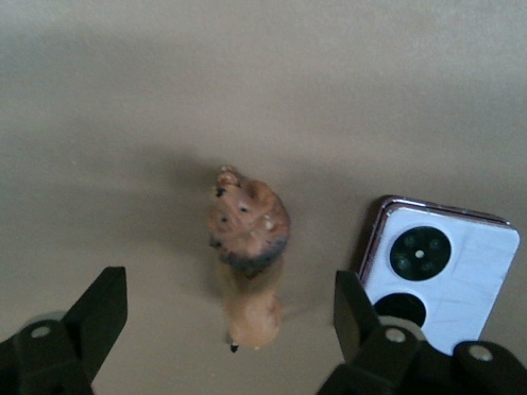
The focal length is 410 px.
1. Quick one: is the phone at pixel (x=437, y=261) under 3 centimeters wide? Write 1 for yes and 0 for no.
0
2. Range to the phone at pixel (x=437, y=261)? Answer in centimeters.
21.0 centimeters
